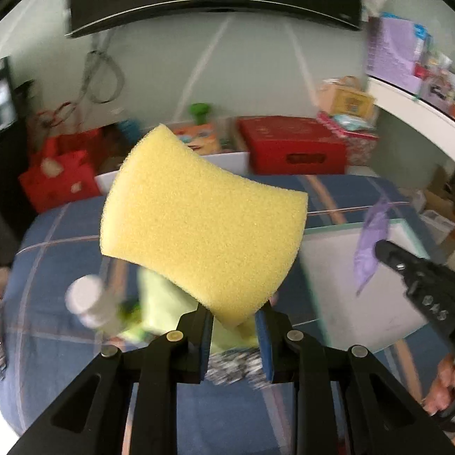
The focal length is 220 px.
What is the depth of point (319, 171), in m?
0.63
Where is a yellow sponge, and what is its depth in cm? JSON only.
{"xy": [203, 224], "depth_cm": 9.0}
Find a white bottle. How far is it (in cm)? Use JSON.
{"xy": [87, 303], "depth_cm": 20.0}
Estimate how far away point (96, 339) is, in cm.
25.7
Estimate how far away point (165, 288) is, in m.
0.21
